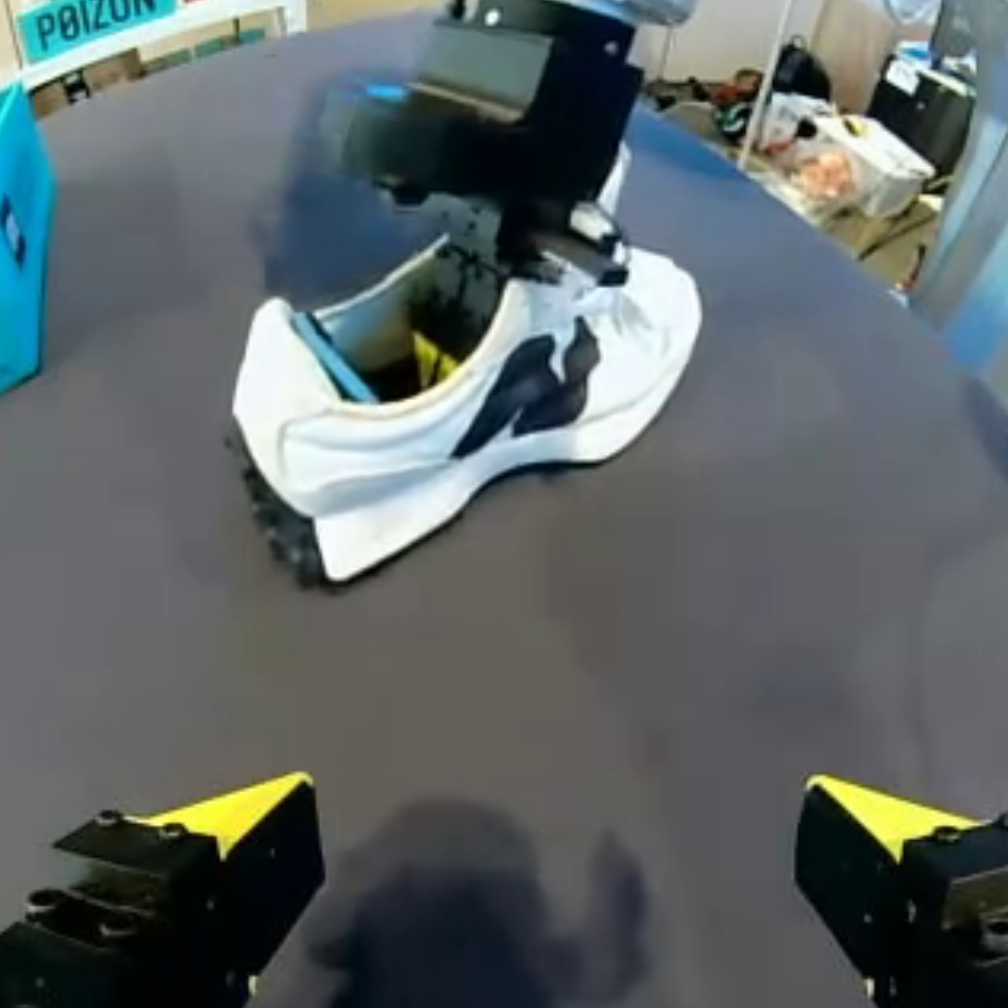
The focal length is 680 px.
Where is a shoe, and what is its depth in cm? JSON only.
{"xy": [355, 470], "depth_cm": 26.5}
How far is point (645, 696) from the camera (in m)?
0.303
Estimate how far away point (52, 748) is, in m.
0.247
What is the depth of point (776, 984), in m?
0.236
